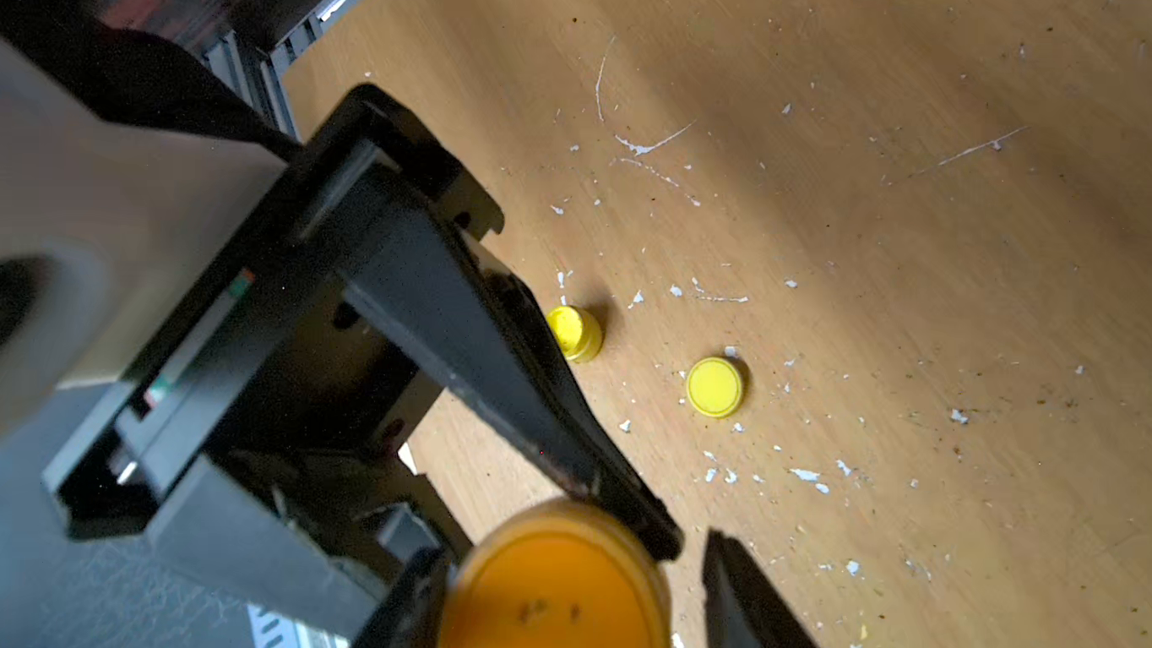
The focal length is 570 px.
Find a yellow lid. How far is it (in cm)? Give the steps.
Pixel: (555, 625)
Endpoints: (441, 630), (667, 630)
Size in pixels = 667 - 441 = 226 px
True size ≈ 3.2 cm
Distance from the camera = focal length × true size / size in pixels = 570 × 3.2 / 226 = 8.1 cm
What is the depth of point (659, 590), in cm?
8.1
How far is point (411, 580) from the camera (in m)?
0.084
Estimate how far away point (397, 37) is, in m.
0.531
